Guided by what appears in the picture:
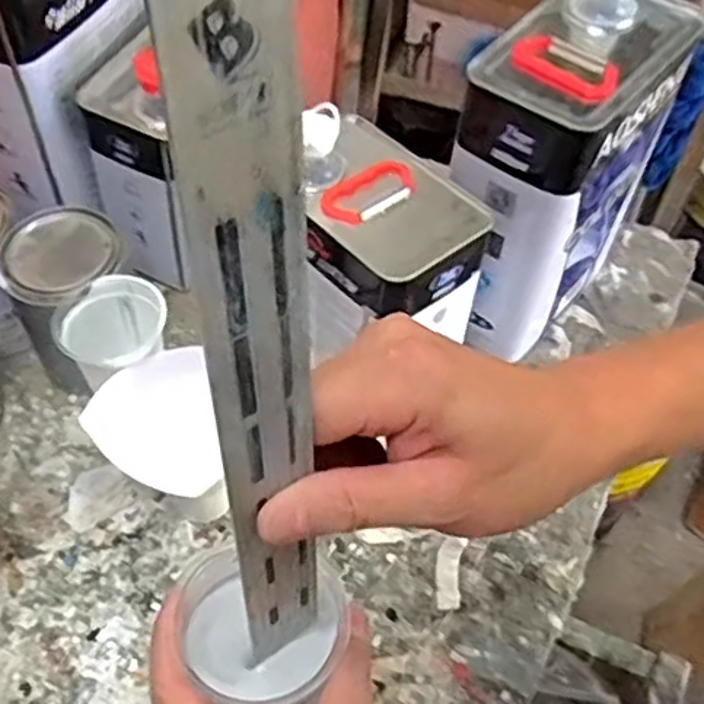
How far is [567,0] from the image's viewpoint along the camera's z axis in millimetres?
659

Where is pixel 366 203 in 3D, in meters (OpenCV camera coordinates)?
(0.008, -0.109, 0.634)

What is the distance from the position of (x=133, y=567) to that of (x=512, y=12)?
32.94 inches

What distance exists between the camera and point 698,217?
5.381ft

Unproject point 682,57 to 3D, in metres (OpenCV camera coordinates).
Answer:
(0.232, -0.207, 0.641)

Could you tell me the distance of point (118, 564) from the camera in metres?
0.634

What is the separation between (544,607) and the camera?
2.084 ft

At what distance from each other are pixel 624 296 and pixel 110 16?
0.536m

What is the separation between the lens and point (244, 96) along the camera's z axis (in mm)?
172

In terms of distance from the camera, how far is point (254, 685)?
32.6 centimetres

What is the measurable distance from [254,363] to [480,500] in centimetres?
9.4

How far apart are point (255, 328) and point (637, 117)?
497 mm

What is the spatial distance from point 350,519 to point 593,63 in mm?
466

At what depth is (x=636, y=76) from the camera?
60.2 cm

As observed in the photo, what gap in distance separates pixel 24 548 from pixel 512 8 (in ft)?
2.856

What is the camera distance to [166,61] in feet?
0.515

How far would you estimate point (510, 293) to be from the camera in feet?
2.357

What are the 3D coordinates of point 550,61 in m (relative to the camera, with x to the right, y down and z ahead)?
(0.135, -0.200, 0.617)
